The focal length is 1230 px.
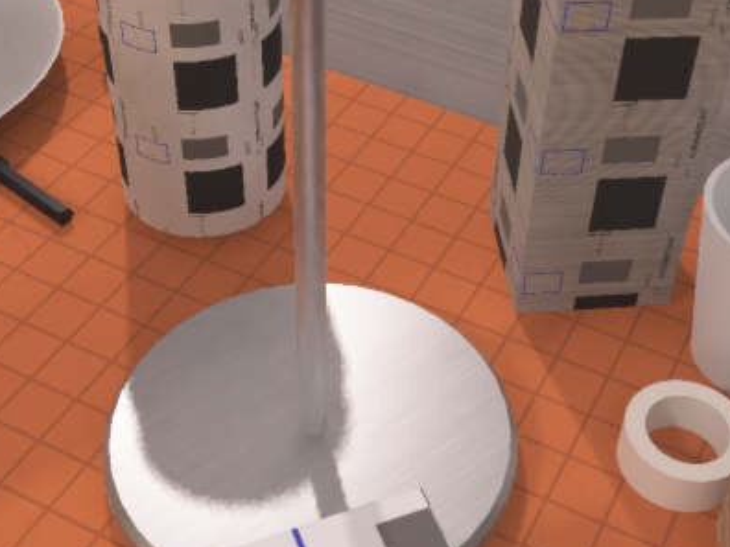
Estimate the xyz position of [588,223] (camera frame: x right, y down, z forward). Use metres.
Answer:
(0.090, -0.020, 0.490)

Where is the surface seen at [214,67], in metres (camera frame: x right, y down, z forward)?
(-0.059, -0.081, 0.484)

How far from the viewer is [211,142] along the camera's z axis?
510 millimetres

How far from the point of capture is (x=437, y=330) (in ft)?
1.635

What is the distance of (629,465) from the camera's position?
459 mm

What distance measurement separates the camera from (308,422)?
1.493 ft

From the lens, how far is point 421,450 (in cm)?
45.6

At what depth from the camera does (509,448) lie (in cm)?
45.7

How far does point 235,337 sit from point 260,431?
4.8cm

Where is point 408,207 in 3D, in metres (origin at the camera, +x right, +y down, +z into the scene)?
(0.020, -0.031, 0.572)

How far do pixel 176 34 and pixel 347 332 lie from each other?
5.30 inches

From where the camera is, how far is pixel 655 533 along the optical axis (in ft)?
1.472

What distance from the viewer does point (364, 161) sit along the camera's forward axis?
23.42 inches

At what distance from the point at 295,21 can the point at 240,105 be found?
173mm

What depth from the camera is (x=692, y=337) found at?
50.7 centimetres
